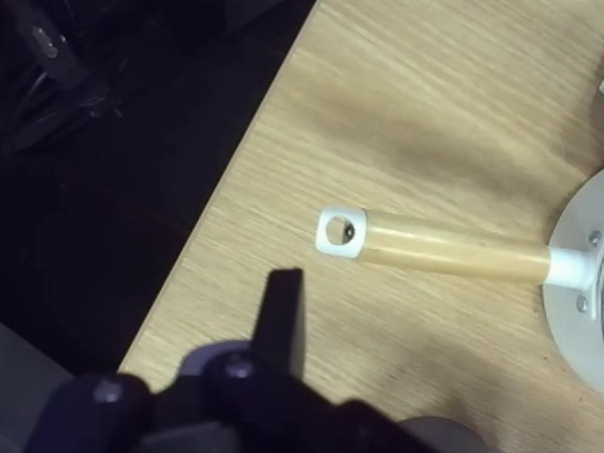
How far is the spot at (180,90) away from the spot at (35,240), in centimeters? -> 31.2
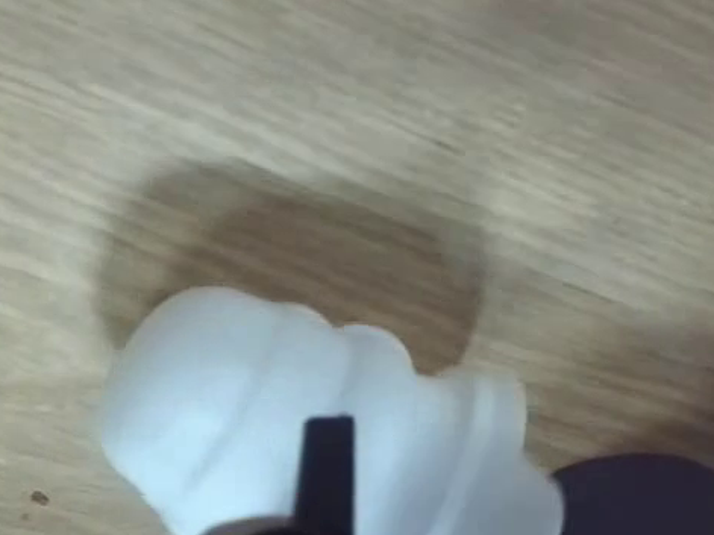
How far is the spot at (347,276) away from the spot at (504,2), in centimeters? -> 6.8
